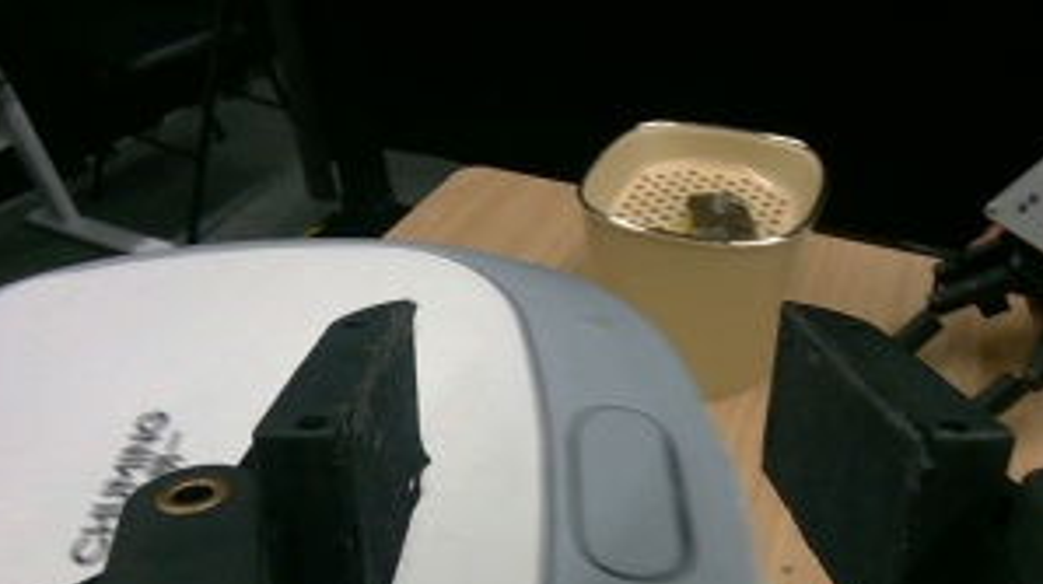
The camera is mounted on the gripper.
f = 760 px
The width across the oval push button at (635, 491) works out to 20 millimeters.
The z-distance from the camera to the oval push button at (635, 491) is 140 millimeters.
